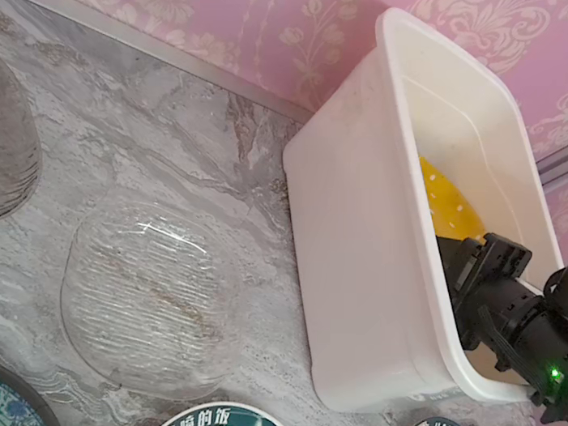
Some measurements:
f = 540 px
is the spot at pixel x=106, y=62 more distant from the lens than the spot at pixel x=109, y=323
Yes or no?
Yes.
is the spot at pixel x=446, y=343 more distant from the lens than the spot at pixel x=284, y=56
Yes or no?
No.
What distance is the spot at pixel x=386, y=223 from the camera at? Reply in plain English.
Maybe 46.1 cm.
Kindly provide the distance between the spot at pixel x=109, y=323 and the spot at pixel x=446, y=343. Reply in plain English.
Roughly 24.9 cm in a straight line.
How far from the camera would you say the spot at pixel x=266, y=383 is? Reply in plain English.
47.7 cm from the camera.
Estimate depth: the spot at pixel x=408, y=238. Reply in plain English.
Around 43.6 cm.
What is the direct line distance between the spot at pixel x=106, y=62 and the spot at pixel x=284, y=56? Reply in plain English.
I'd say 18.8 cm.
